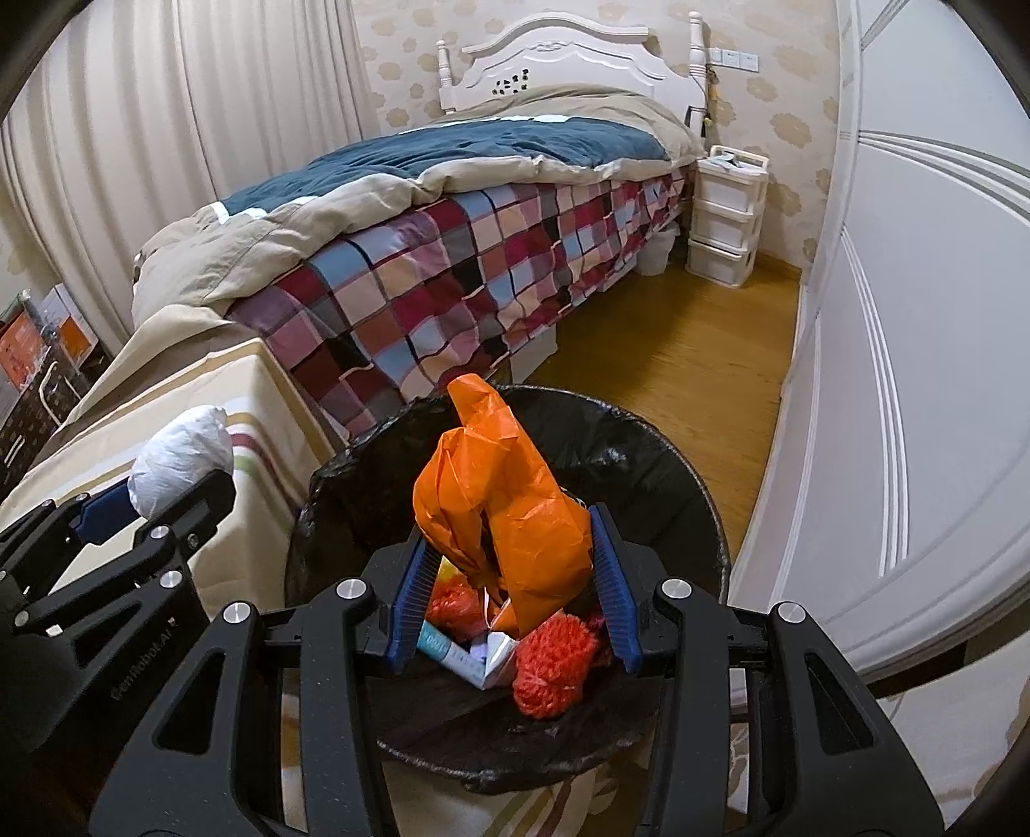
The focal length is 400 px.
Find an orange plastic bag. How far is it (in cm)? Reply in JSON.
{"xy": [484, 472], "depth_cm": 9.3}
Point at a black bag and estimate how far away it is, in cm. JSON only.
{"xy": [449, 727], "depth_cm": 18.0}
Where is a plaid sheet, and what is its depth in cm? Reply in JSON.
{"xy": [409, 303], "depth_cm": 56.5}
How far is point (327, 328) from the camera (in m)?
0.470
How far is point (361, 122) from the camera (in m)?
1.765
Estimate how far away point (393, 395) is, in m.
0.595
